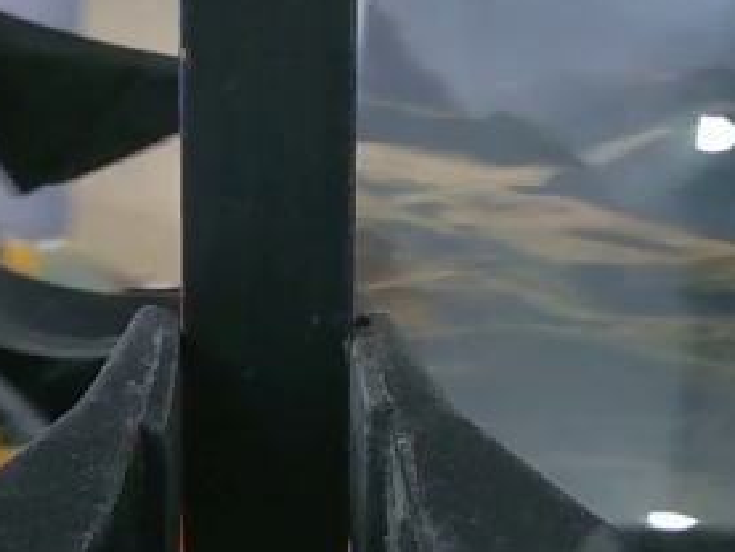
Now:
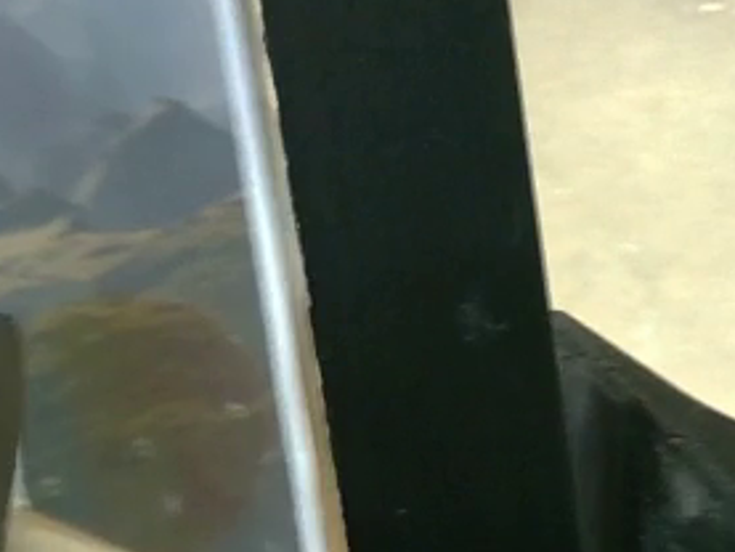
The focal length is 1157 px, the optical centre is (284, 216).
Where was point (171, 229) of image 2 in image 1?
out of view
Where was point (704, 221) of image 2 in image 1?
out of view
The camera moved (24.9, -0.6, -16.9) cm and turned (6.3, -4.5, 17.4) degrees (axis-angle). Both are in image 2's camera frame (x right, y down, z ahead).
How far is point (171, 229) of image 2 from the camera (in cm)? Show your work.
In image 1: out of view, so can't triangulate
Depth by eye ≈ 53.6 cm
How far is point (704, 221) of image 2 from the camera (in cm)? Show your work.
In image 1: out of view, so can't triangulate
Depth by eye ≈ 33.4 cm
